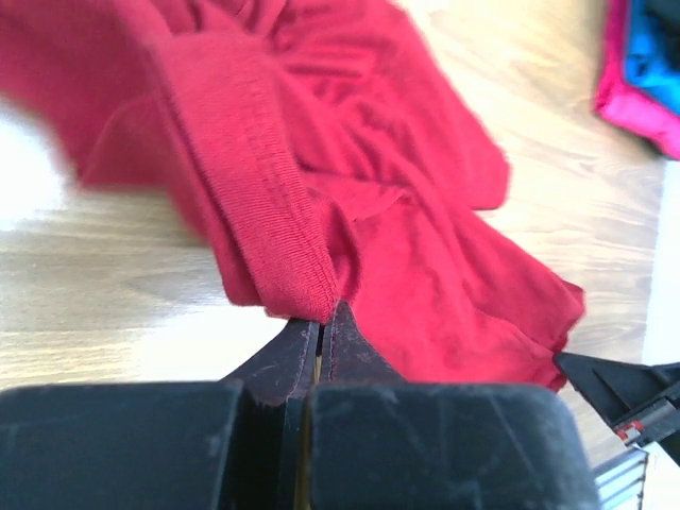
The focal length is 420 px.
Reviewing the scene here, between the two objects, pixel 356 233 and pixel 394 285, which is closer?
pixel 356 233

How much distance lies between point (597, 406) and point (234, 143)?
40.2 centimetres

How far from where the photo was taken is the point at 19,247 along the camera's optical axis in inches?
7.55

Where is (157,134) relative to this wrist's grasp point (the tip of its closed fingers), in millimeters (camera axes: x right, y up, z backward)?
(-79, 74, -39)

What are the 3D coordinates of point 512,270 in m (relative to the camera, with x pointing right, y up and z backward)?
(0.153, -0.008, -0.373)

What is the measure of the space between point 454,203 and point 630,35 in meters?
0.339

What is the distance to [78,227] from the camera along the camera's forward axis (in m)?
0.204

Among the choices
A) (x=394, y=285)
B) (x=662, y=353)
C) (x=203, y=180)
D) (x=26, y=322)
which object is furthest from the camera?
(x=662, y=353)

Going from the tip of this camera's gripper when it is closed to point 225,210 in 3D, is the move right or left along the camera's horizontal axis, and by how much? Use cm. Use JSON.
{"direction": "left", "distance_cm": 2.9}

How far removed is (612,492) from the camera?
0.620m

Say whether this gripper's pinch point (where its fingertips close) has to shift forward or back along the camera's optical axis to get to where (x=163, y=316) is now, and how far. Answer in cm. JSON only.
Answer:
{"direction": "forward", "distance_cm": 8.2}

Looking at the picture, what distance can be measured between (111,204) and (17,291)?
0.058 m

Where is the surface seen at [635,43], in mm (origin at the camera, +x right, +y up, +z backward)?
(323, 240, -453)

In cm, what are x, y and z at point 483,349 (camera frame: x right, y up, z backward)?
(11.7, -7.3, -34.3)

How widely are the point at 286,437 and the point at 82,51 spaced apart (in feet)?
0.675

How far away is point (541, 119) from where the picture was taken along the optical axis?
16.91 inches

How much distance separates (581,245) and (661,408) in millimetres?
216

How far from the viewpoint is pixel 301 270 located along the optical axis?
124mm

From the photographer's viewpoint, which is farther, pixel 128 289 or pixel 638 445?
pixel 638 445

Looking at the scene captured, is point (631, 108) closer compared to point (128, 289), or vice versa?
point (128, 289)

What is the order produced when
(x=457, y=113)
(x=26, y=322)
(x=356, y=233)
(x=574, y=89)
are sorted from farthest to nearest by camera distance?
(x=574, y=89), (x=457, y=113), (x=356, y=233), (x=26, y=322)

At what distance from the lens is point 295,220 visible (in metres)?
0.127

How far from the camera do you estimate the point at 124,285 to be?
0.718ft

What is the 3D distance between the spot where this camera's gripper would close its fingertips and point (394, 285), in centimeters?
14.7

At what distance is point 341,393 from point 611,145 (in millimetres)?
622

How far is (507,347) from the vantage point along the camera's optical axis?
1.203ft

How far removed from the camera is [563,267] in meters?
0.481
